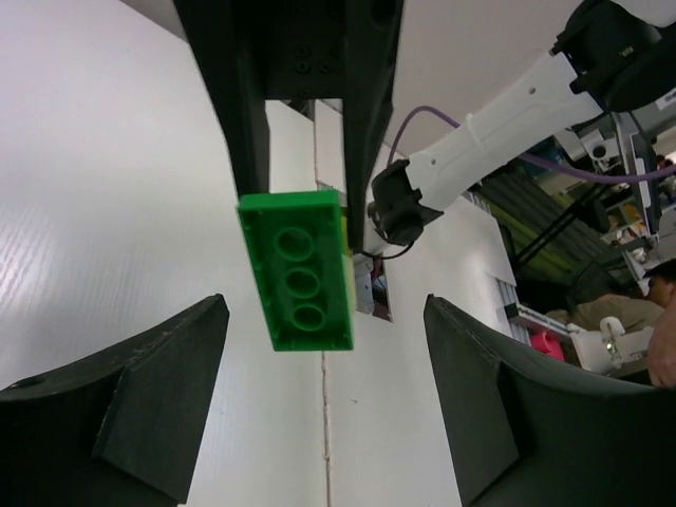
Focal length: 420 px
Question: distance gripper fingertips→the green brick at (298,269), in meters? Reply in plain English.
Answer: The Euclidean distance from the gripper fingertips to the green brick at (298,269) is 0.017 m.

